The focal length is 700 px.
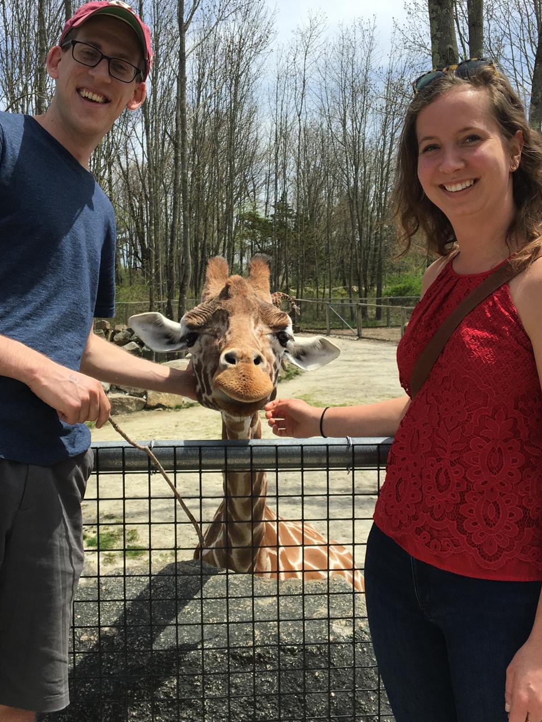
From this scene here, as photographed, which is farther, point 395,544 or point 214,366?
point 214,366

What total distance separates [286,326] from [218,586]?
1268 millimetres

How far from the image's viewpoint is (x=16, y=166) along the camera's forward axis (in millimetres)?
1732

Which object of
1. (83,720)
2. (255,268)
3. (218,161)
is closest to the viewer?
(83,720)

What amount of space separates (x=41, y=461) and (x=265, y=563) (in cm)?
243

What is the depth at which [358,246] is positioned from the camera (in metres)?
34.3

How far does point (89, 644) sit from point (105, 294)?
1.30m

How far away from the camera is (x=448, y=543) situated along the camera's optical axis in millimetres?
1450

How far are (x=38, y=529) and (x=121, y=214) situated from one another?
89.2 feet

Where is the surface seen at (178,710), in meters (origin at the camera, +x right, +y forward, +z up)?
(-0.32, 2.45, -1.19)

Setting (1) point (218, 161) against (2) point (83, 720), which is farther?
(1) point (218, 161)

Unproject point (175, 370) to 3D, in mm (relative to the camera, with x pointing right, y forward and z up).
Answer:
(-361, 2645, -35)

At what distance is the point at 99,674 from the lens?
8.02ft

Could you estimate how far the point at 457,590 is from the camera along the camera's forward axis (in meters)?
1.45

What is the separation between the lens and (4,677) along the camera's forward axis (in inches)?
69.2

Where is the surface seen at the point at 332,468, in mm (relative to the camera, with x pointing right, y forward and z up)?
(194, 2223, -336)

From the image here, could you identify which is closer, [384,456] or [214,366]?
[384,456]

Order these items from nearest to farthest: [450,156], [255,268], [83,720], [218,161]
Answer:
1. [450,156]
2. [83,720]
3. [255,268]
4. [218,161]

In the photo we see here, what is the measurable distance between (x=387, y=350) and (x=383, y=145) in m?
15.0

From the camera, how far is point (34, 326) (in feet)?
5.78

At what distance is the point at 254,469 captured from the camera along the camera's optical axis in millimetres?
2171

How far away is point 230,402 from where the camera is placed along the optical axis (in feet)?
8.72

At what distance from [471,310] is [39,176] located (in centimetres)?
113
